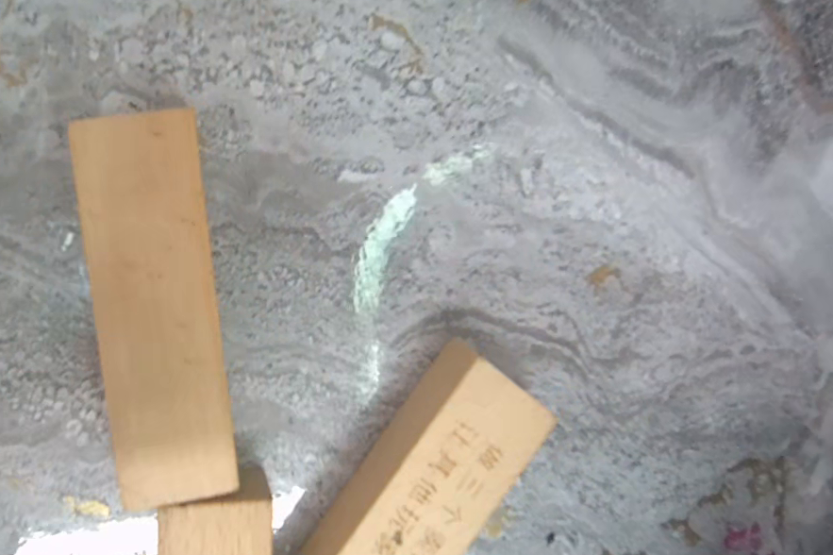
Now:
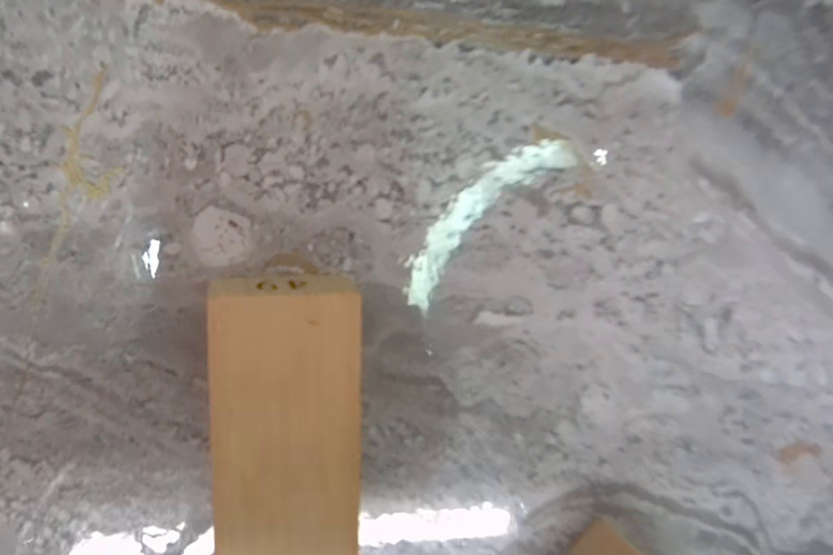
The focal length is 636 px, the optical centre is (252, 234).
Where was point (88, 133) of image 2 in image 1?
[5, 32]
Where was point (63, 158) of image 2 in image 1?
out of view
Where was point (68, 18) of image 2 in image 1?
out of view
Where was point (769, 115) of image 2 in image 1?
[556, 2]
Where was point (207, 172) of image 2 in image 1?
[108, 62]
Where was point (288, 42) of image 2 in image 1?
out of view
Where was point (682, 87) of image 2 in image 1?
out of view
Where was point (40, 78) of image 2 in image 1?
out of view
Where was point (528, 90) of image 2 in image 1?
out of view
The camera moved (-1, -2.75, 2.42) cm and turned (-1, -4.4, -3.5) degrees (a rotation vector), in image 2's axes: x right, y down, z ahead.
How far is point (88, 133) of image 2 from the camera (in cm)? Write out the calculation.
Same point in image 1: (5, 32)
Lens distortion: small, but non-square pixels can throw off triangulation
Depth ≈ 10.9 cm
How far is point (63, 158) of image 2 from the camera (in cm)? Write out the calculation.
Same point in image 1: out of view, so can't triangulate
Depth ≈ 10.9 cm
